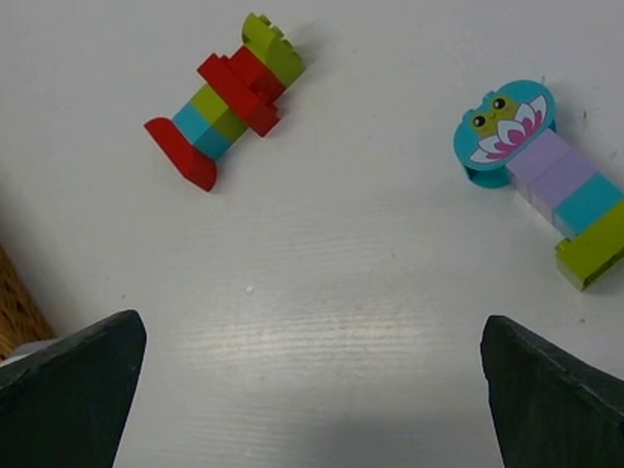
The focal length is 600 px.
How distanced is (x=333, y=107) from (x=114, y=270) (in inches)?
8.22

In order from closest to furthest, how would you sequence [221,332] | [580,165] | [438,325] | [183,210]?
1. [580,165]
2. [438,325]
3. [221,332]
4. [183,210]

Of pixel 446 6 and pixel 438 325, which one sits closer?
pixel 438 325

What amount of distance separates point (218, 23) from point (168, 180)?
0.136 m

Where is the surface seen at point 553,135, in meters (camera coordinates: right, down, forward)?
(0.134, -0.055, 0.326)

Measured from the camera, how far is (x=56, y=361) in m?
0.109

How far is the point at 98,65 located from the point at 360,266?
0.314m

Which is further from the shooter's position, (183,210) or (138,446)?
(183,210)

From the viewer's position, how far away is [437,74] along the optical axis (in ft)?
1.309

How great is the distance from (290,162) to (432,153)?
0.335 feet

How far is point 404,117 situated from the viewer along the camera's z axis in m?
0.400

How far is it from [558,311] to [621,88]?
140 millimetres

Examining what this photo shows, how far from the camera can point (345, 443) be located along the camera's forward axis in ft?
1.165

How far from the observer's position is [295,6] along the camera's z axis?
462mm

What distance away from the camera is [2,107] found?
22.37 inches

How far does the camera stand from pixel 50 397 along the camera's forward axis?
104mm

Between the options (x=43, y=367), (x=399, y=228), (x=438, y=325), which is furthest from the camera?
(x=399, y=228)

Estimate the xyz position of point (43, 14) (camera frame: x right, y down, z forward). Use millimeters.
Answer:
(-259, -211, 581)

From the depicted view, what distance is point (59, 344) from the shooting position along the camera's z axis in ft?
0.397

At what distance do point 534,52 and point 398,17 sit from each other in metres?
0.100

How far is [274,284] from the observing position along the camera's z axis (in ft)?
1.326

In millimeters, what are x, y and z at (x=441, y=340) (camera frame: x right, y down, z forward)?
(78, 64, 350)
